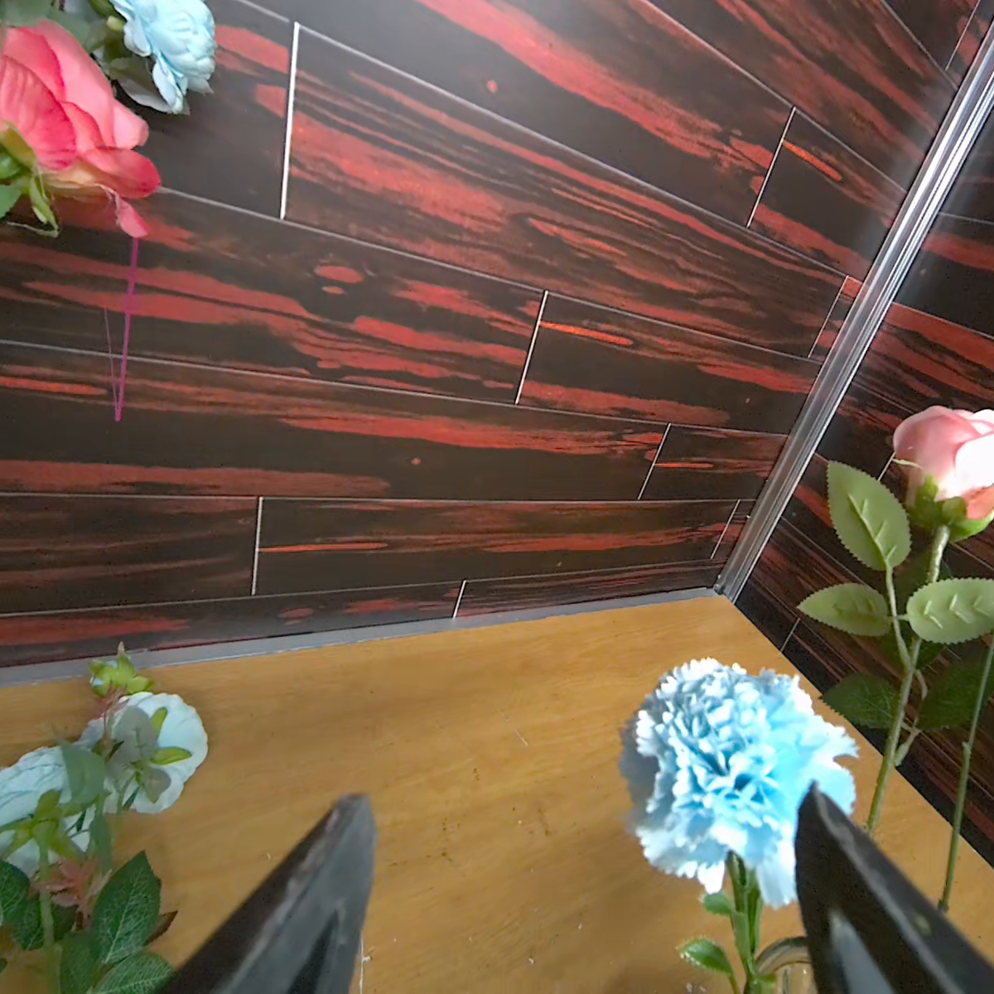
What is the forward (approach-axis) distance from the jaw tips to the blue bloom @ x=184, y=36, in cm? Around 28.9 cm
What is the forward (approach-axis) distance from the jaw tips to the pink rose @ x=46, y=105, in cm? Around 22.0 cm
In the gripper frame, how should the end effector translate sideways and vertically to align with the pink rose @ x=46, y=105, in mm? Left: 223 mm / up: 123 mm
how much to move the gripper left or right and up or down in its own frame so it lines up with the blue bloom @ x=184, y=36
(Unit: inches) Left: 7.7 in / up: 6.3 in
